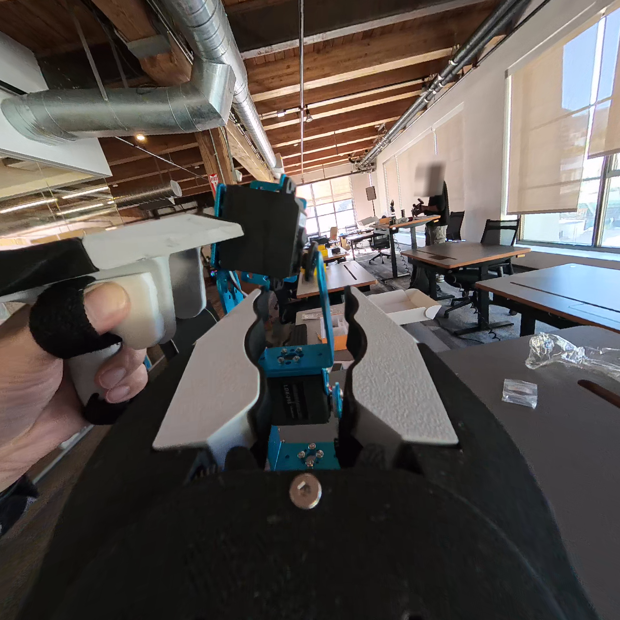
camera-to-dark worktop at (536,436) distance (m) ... 0.3
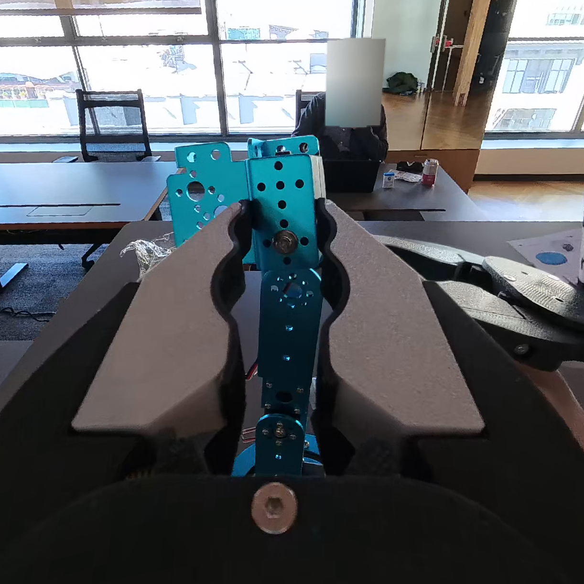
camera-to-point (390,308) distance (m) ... 0.1
